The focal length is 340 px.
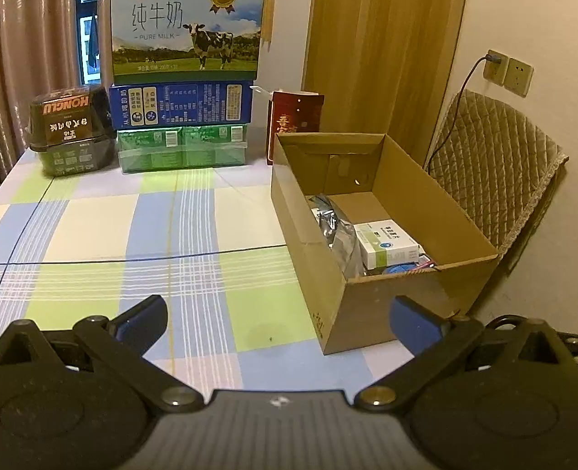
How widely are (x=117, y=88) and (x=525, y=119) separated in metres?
0.920

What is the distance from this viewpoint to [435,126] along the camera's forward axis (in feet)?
3.417

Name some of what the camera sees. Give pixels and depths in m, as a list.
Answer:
- dark basket (70, 131): 0.545 m
- table (81, 227): 0.504 m

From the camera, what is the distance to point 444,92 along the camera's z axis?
966mm

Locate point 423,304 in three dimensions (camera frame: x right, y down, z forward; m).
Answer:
(0.155, 0.081, 0.365)

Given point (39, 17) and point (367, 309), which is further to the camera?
point (39, 17)

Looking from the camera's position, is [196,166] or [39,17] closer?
[196,166]

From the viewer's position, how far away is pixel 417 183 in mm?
516

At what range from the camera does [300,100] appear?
0.611m

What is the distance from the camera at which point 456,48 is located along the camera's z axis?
34.13 inches

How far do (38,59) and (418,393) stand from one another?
181.5 cm

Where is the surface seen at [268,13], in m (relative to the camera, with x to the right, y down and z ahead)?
(-0.065, -0.754, 0.983)

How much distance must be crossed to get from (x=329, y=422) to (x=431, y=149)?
3.811ft

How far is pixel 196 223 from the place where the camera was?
1.808 ft

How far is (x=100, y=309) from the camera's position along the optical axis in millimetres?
394

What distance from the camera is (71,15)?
103.8 cm

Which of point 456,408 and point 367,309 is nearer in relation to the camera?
point 456,408

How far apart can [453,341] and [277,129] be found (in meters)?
0.627
